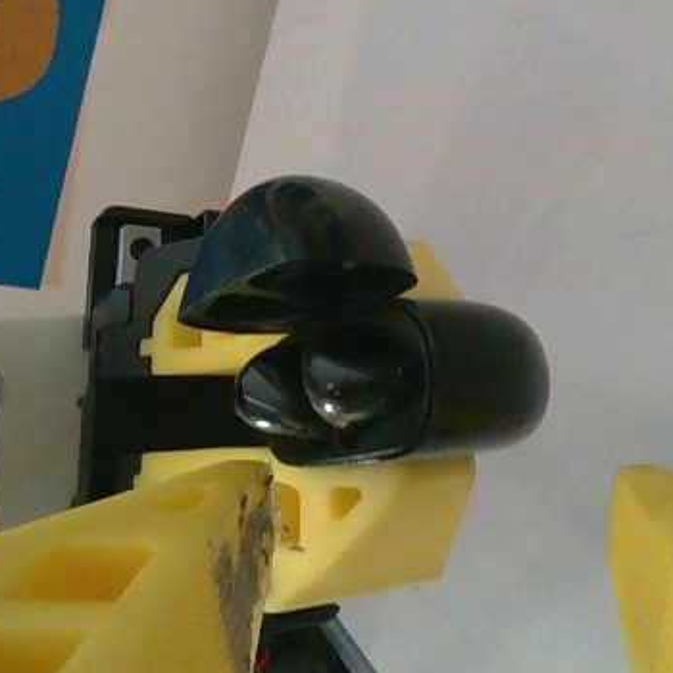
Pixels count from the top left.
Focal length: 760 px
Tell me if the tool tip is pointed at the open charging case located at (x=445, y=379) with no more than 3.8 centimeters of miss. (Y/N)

Y

